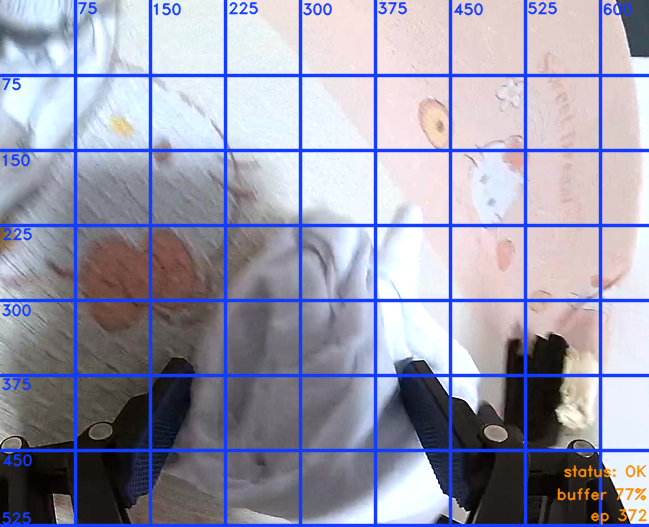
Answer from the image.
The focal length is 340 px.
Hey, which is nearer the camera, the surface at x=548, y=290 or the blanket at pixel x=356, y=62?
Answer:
blanket at pixel x=356, y=62
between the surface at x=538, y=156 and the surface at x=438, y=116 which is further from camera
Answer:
surface at x=538, y=156
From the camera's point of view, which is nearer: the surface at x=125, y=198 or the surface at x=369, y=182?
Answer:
surface at x=125, y=198
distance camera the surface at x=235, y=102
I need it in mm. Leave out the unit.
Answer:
133
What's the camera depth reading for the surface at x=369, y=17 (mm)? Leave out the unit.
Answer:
289
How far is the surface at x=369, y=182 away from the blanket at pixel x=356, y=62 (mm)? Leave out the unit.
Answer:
111
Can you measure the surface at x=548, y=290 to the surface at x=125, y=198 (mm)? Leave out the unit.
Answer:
863
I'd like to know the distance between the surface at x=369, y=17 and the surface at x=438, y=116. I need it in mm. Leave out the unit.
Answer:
153
